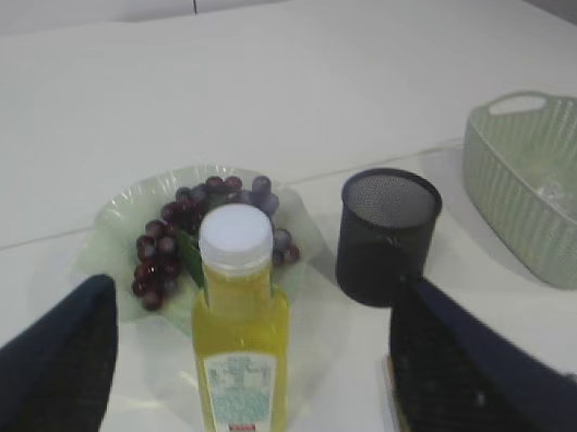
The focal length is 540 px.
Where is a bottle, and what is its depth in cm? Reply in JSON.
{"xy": [239, 311], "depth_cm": 30.2}
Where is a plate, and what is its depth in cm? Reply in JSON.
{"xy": [108, 252], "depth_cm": 50.6}
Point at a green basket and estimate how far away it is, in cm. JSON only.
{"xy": [528, 158], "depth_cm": 63.2}
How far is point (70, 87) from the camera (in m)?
0.839
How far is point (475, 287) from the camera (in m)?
0.502
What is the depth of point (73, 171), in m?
0.665
